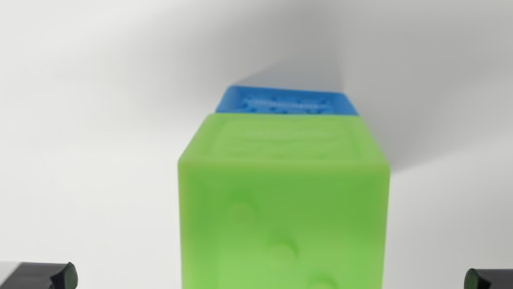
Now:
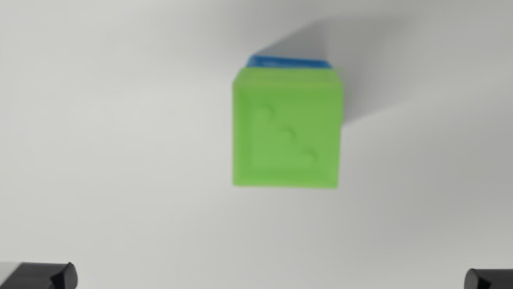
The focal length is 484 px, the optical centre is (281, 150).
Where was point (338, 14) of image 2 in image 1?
[362, 24]
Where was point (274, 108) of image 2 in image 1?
[259, 203]
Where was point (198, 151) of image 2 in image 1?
[154, 223]
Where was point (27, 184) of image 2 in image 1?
out of view
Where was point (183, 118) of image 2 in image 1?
[131, 177]
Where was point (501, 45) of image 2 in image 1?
out of view
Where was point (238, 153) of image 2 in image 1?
[191, 284]
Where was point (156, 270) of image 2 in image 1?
out of view
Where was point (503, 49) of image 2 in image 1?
out of view
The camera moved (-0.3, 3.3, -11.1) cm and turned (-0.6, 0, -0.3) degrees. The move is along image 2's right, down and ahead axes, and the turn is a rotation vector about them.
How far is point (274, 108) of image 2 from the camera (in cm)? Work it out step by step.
Same point in image 1: (259, 203)
Lens distortion: small
Corrected for the turn = (259, 203) rotated by (0.6, 0, 0.3) degrees = (259, 198)
Shift in y = 198 - 108 = 90 px
Pixels from centre = 198 - 150 = 48 px
Depth = (focal length × move down - pixels from centre × move ahead) / shift = (484 × 3.3 - 48 × (-11.1)) / 90 = (1597.2 - (-532.8)) / 90 = 2130 / 90 = 23.7 cm
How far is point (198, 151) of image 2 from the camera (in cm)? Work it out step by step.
Same point in image 1: (154, 223)
Lens distortion: small
Corrected for the turn = (154, 223) rotated by (0.6, 0, 0.3) degrees = (154, 217)
Shift in y = 217 - 151 = 66 px
Pixels from centre = 217 - 150 = 67 px
Depth = (focal length × move down - pixels from centre × move ahead) / shift = (484 × 3.3 - 67 × (-11.1)) / 66 = (1597.2 - (-743.7)) / 66 = 2340.9 / 66 = 35.5 cm
